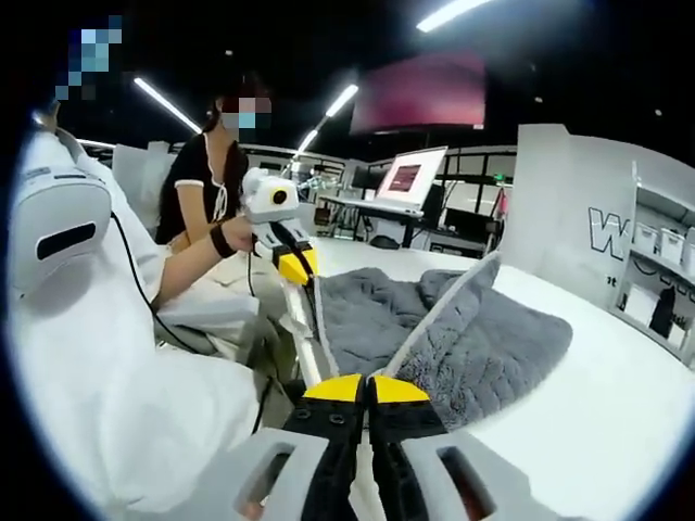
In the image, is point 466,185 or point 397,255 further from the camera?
point 466,185

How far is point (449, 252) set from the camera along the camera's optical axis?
2423 mm

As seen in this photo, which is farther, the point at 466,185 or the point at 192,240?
the point at 466,185

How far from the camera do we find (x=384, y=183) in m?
0.916

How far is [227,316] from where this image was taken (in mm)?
400

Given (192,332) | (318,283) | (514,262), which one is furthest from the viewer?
(514,262)

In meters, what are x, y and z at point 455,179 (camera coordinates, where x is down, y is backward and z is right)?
(-1.736, -3.840, 1.861)

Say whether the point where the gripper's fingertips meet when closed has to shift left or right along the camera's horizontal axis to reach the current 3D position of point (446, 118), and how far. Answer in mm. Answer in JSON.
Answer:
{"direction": "right", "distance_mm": 264}

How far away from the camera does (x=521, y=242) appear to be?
216.4 centimetres

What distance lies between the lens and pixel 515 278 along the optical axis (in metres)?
0.702

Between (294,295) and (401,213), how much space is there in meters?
0.486

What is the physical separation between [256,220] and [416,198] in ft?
1.749

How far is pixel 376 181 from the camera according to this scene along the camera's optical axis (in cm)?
288.7

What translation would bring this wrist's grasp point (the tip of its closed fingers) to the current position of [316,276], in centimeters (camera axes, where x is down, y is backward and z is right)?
(-4.8, -16.1, -6.4)

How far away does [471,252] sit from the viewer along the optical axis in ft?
8.314

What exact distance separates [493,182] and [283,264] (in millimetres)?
3912

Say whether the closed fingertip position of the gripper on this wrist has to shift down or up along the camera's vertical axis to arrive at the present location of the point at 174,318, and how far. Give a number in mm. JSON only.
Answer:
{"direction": "down", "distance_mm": 50}

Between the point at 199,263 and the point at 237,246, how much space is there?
8.1cm

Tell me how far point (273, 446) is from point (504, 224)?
3.024 metres

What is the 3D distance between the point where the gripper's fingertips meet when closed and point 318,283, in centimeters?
16.7

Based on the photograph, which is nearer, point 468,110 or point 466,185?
point 468,110

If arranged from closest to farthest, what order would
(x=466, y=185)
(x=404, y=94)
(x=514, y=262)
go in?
(x=404, y=94), (x=514, y=262), (x=466, y=185)

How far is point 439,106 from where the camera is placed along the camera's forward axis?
564 mm

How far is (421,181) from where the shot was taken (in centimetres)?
69.0

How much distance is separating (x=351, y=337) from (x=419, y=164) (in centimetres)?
72.5

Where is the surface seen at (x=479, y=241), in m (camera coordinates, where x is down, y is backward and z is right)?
(-0.365, -2.565, 1.519)

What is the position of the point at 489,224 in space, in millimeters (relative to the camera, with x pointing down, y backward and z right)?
(-574, -2451, 1617)
